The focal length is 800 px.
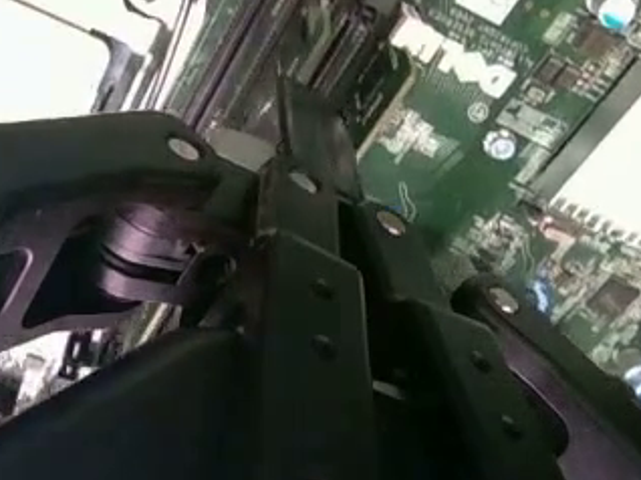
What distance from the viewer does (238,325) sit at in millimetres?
94

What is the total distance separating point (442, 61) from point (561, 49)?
0.094 ft

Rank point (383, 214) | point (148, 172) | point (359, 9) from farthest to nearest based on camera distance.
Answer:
point (359, 9)
point (383, 214)
point (148, 172)

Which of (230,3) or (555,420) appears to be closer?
(555,420)

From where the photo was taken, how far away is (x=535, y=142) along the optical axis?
0.212 meters

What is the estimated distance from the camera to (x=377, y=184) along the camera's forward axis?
0.218 m

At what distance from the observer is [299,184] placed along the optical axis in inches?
5.14

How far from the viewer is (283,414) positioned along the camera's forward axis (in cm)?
7.6

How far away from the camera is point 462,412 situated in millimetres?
91

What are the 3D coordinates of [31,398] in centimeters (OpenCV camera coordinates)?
(-9.7, 5.3, 26.4)

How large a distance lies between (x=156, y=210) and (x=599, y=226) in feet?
0.504

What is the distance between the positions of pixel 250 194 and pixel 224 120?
0.077 m

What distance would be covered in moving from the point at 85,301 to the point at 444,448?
0.050 meters

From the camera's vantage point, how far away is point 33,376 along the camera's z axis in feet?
0.848

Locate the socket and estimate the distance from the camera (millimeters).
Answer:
(33,33), 178 millimeters

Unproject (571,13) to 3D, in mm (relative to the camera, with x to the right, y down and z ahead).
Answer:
(59, -54, 190)

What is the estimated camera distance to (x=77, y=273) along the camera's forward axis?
4.24 inches

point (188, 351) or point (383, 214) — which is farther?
point (383, 214)
